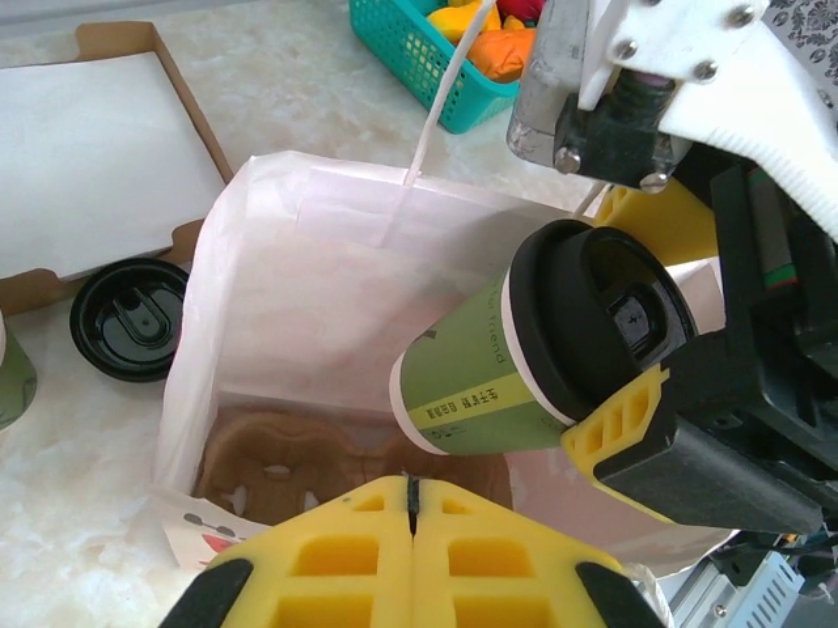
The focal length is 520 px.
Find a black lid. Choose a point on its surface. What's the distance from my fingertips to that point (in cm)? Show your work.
Where the fingertips would meet: pixel (414, 506), depth ≈ 9.4 cm
Black lid: pixel (126, 313), depth ≈ 37.8 cm
Forward = object depth − fingertip depth = 37.8 − 9.4 = 28.4 cm
Right of the fingertips ≈ -21.0 cm
Down from the fingertips ≈ -3.8 cm
Straight-line distance = √(forward² + right² + down²) = √(28.4² + (-21.0)² + (-3.8)²) = 35.5 cm
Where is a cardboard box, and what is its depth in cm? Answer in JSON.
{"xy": [33, 288], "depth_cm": 35.4}
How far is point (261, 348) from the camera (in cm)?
30.6
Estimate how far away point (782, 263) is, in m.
0.113
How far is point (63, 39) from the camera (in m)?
0.482
